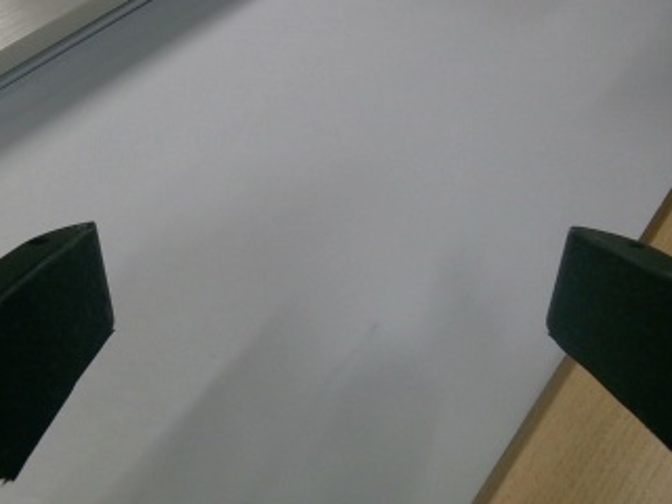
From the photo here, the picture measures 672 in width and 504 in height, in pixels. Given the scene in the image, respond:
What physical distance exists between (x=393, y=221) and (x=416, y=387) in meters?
0.057

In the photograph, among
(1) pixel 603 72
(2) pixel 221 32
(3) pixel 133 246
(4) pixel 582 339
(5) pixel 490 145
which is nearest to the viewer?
(4) pixel 582 339

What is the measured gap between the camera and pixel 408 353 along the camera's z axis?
0.429ft

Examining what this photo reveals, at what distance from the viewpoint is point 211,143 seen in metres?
0.178

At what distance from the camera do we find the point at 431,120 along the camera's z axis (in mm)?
183

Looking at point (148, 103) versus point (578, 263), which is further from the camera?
point (148, 103)

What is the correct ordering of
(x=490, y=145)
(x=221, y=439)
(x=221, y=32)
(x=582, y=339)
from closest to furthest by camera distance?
(x=582, y=339), (x=221, y=439), (x=490, y=145), (x=221, y=32)

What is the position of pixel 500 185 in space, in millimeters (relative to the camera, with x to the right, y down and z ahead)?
(57, -23, 165)

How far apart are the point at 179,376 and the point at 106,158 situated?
0.326 feet

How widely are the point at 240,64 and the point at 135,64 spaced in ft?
0.168

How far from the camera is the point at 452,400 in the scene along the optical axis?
12.4 cm

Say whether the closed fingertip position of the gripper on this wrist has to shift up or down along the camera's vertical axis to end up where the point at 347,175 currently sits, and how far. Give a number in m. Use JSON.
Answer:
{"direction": "up", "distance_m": 0.035}

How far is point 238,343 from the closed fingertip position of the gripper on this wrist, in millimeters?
41

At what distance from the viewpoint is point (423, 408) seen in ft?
0.401

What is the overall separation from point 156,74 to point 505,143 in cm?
15.4

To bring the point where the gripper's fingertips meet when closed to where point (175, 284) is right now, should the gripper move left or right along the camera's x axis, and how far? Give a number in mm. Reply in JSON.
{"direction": "left", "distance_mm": 53}

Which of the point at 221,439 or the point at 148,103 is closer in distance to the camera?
the point at 221,439

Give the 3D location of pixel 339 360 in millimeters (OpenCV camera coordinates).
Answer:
(1, 31, 130)

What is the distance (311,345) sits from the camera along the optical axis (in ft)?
0.434

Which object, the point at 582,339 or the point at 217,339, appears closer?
the point at 582,339

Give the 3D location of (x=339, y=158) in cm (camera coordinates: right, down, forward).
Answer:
(0.1, -3.5, 17.3)

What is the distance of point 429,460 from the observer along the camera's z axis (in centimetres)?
11.5

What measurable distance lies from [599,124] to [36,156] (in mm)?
222

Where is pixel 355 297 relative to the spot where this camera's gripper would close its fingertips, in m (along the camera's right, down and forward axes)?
(0.005, 0.007, 0.028)

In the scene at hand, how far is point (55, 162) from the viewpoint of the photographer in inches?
6.83

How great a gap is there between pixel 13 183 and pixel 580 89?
23.0 centimetres

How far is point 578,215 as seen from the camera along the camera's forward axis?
0.157 m
